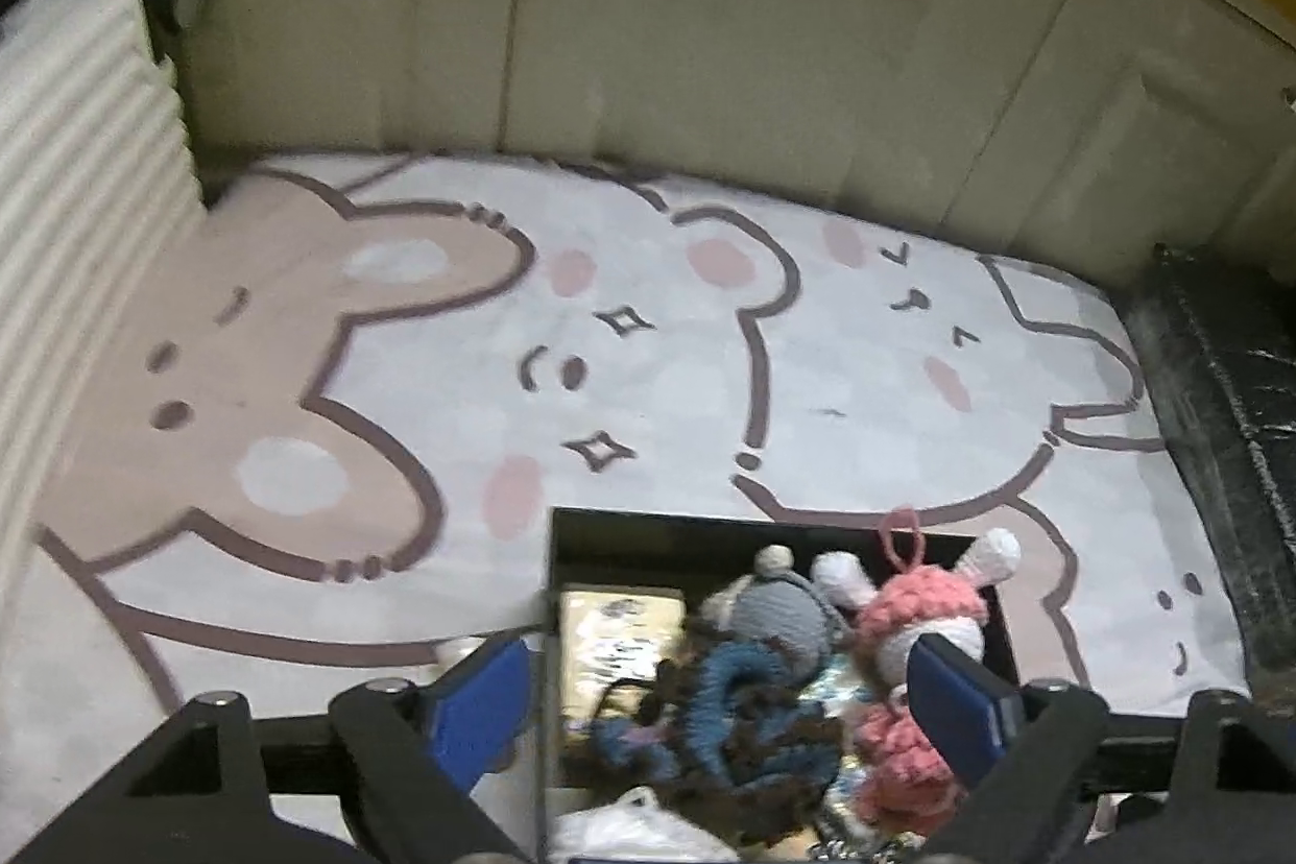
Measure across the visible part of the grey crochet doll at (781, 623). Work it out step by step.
Real span ≈ 5.1 cm
Edge pixels: (740, 578), (821, 668)
Apparent span = √((821 − 740)² + (668 − 578)²) = 121 px
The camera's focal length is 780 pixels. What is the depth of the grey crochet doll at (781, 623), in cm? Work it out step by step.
Distance = focal length × real span / apparent span = 780 × 5.1 / 121 = 32.9 cm
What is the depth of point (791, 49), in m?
0.46
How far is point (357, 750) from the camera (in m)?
0.08
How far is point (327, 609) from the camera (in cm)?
31.9
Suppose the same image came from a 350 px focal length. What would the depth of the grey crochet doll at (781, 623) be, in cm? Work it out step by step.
Distance = focal length × real span / apparent span = 350 × 5.1 / 121 = 14.8 cm
